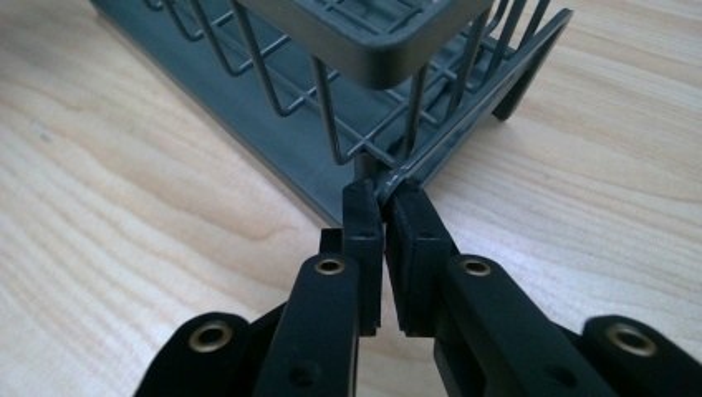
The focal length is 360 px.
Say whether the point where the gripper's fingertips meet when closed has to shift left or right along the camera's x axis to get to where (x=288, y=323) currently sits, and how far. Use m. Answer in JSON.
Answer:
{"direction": "left", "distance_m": 0.018}

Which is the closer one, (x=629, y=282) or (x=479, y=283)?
(x=479, y=283)

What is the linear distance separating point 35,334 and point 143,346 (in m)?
0.044

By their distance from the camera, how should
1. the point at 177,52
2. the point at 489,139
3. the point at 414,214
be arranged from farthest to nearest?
the point at 177,52
the point at 489,139
the point at 414,214

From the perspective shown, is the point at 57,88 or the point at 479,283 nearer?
the point at 479,283

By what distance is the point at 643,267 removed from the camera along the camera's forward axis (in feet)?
0.450

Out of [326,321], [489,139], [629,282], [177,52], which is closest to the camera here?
[326,321]

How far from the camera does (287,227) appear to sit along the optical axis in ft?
0.499

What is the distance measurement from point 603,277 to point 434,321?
97 millimetres

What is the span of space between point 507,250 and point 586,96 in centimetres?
9.3

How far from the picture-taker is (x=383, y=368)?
12.7 cm

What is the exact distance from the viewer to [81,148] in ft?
0.579

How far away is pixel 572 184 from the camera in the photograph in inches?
6.04

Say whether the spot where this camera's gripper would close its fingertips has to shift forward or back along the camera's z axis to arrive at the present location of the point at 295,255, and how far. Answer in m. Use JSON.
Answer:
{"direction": "forward", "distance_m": 0.034}

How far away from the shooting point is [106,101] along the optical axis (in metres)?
0.188

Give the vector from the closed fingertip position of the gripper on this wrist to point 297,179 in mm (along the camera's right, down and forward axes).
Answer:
(-30, -14, 31)

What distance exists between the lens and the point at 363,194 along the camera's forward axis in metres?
0.096

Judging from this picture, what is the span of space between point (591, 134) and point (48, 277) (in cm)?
24.4

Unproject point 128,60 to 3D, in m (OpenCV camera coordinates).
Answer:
(-0.125, -0.077, 0.200)

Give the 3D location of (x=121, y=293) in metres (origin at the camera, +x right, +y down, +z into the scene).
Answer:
(-0.092, 0.038, 0.144)

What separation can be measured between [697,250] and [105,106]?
0.276 metres

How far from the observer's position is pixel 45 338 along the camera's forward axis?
138mm

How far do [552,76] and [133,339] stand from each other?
0.726ft

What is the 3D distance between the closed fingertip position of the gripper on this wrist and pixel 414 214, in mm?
28

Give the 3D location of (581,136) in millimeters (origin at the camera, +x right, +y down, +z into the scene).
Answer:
(106, -28, 164)

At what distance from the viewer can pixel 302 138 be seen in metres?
0.161

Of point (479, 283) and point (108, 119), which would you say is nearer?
point (479, 283)
